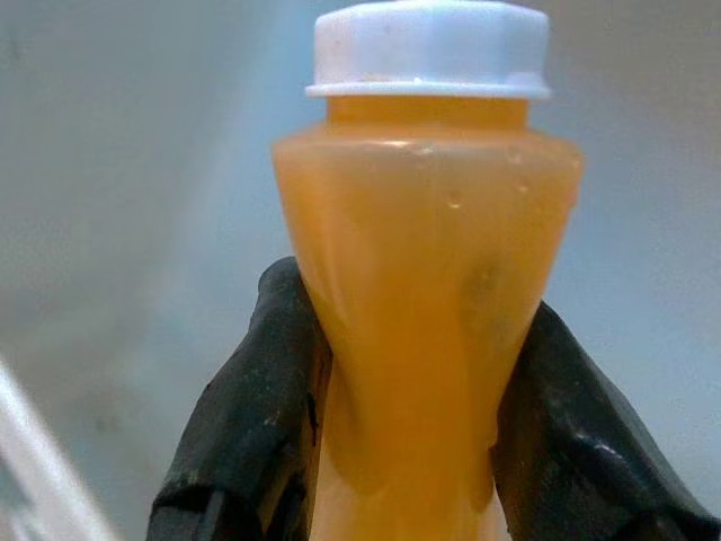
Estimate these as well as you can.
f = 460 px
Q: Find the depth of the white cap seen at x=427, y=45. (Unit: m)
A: about 0.056 m
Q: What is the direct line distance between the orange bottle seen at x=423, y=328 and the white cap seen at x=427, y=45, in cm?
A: about 3.6 cm
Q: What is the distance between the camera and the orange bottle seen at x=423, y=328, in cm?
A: about 6.0 cm
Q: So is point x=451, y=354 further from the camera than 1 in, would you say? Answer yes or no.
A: yes
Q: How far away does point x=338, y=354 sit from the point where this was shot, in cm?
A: about 6.7 cm
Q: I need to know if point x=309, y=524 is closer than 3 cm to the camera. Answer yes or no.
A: no
